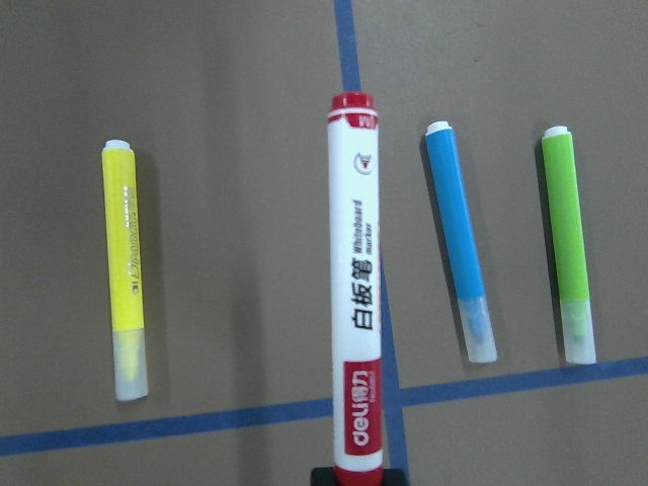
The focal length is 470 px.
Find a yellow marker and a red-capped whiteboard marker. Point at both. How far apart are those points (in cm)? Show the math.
Yellow marker: pixel (126, 263), depth ≈ 24.1 cm
Red-capped whiteboard marker: pixel (353, 304), depth ≈ 13.7 cm
Difference across the image ≈ 11.1 cm
Depth difference = 24.1 - 13.7 = 10.4 cm
Total distance = sqrt(difference across the image^2 + depth difference^2) = sqrt(11.1^2 + 10.4^2) = 15.2 cm
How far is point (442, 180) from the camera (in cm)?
25.7
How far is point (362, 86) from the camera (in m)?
0.27
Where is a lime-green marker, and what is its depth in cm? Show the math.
Position in the image: (566, 244)
Opposite edges: (555, 126), (581, 364)
Size in pixels = sqrt((581 - 555)^2 + (364 - 126)^2) = 239 px
Physical size ≈ 13.4 cm
Depth = focal length * physical size / size in pixels = 470 * 13.4 / 239 = 26.4 cm
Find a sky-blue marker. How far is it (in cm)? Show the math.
Position in the image: (457, 244)
Opposite edges: (436, 122), (483, 362)
Size in pixels = sqrt((483 - 436)^2 + (362 - 122)^2) = 245 px
Physical size ≈ 13.5 cm
Depth = focal length * physical size / size in pixels = 470 * 13.5 / 245 = 25.9 cm
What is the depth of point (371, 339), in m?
0.14
